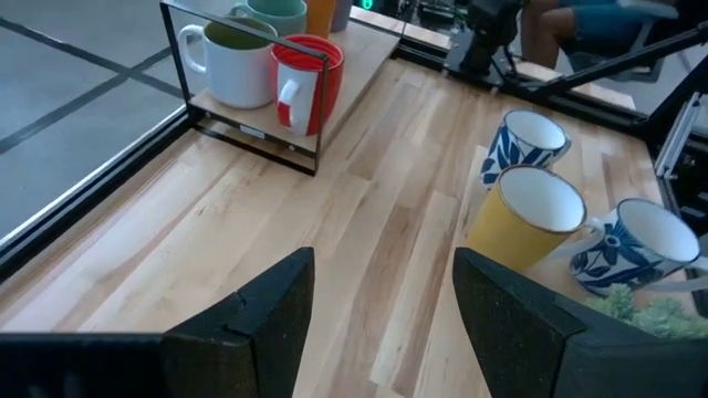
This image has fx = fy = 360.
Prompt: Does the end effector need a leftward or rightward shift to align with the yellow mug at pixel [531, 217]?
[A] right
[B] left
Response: A

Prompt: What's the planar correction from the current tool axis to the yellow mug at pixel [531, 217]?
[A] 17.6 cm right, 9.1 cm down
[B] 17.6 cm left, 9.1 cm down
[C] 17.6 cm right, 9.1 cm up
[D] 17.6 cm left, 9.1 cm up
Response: A

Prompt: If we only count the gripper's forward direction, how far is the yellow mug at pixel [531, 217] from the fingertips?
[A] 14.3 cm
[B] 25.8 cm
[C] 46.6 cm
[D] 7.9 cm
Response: B

